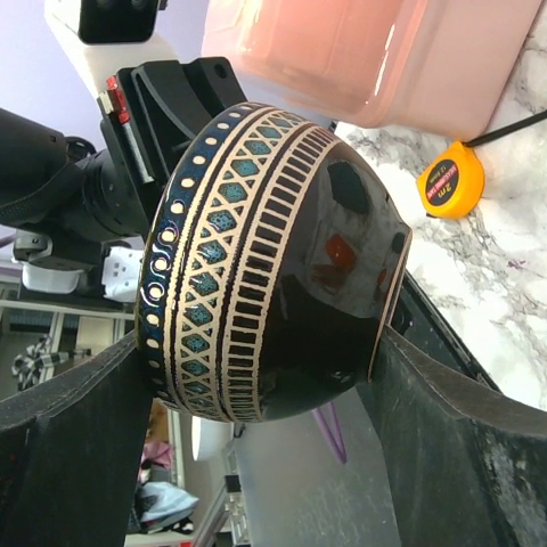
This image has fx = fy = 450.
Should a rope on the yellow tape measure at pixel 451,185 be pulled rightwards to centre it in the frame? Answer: no
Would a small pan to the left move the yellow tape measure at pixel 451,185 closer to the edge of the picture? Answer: yes
